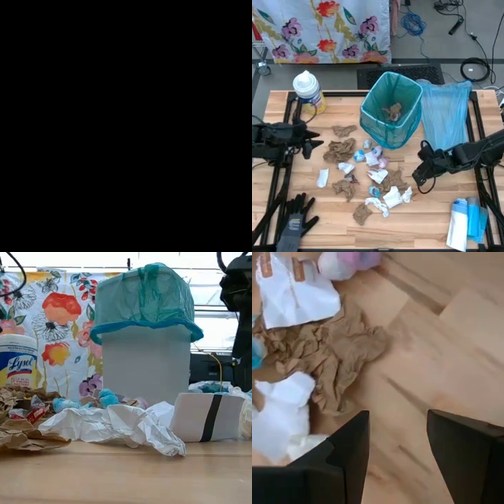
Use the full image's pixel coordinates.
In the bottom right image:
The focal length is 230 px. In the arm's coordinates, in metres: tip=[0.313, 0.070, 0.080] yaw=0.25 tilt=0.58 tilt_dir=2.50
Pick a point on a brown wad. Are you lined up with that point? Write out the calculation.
Brown wad: pixel (328, 351)
Going straight down, the gripper lands at: (429, 409)
Gap right in the image ~ -0.093 m
Gap up in the image ~ 0.054 m
Image right, in the arm's axes = (cos(yaw), sin(yaw)) = (cos(0.25), sin(0.25)) = (0.969, 0.247)
Image up, in the arm's axes = (-sin(yaw), cos(yaw)) = (-0.247, 0.969)
Move = gap right * image right + gap up * image up = -0.093 * (0.969, 0.247) + 0.054 * (-0.247, 0.969) = (-0.103, 0.029) m
Goal = tip + move = (0.313, 0.070) + (-0.103, 0.029) = (0.210, 0.099) m
Length of the move = sqrt((-0.103)**2 + 0.029**2) = 0.107 m
Lined up (within 0.02 m)? 0.107 >= 0.02, so no
